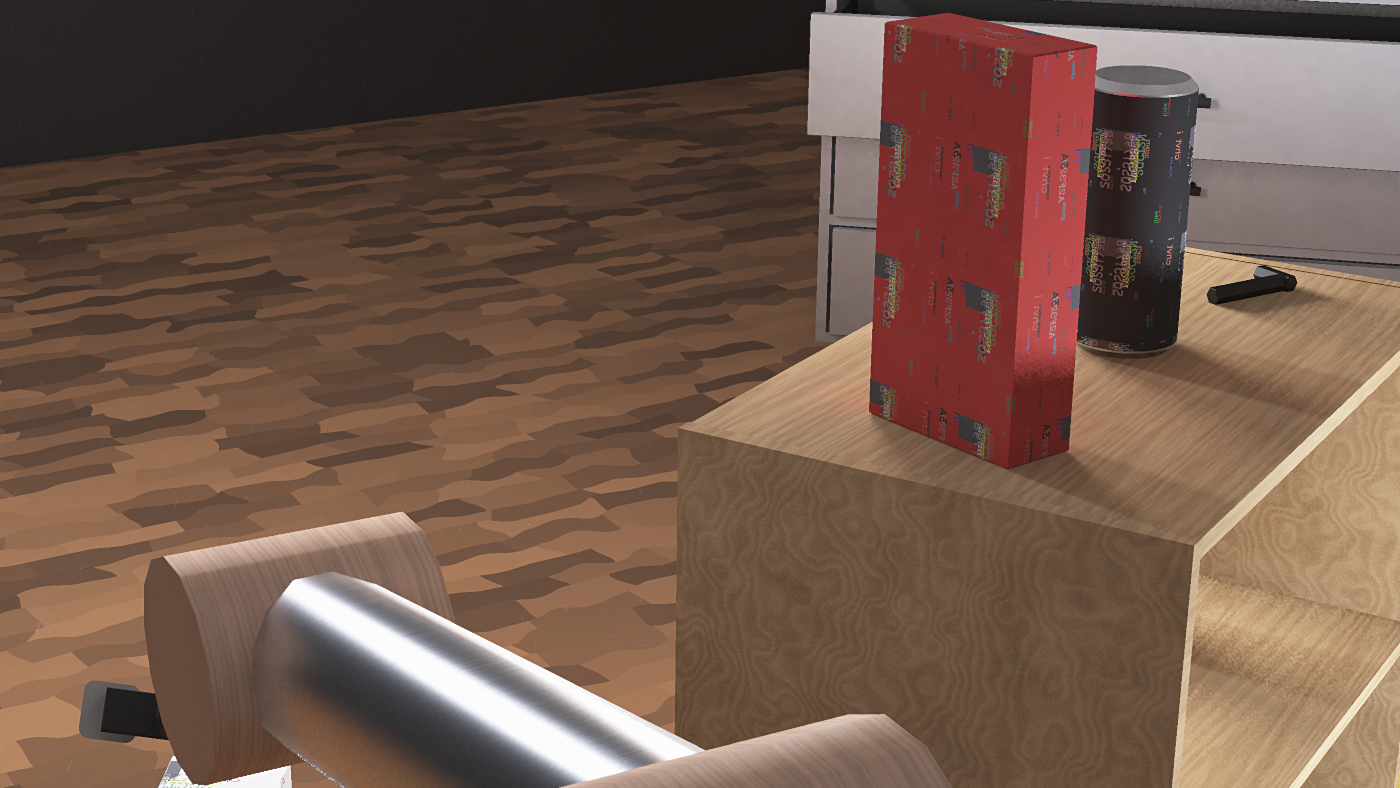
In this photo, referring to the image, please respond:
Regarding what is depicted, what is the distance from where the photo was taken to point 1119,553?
0.94 m

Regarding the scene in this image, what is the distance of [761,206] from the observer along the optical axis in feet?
11.81

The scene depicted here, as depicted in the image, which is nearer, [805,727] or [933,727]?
[805,727]

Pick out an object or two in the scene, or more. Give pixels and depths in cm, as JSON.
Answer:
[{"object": "can", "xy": [1136, 210], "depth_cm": 110.5}]

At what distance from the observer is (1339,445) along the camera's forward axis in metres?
1.29

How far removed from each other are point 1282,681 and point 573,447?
1462 millimetres

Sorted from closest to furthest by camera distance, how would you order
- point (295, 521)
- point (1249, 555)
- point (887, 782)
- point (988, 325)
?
point (887, 782) < point (988, 325) < point (1249, 555) < point (295, 521)

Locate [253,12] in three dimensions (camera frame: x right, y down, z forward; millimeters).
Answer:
(-744, -636, 3916)

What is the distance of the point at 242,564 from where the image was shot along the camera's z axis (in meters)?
1.03

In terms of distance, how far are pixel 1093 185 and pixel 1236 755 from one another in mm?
290

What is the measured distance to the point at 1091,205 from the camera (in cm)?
111.7

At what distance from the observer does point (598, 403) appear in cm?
275.8

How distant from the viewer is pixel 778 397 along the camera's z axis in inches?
42.33

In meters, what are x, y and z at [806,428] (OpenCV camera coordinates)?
(0.047, 0.015, 1.038)

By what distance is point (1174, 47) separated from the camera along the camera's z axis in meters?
2.54

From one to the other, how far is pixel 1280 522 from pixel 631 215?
2282 mm

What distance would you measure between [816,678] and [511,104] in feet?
10.80
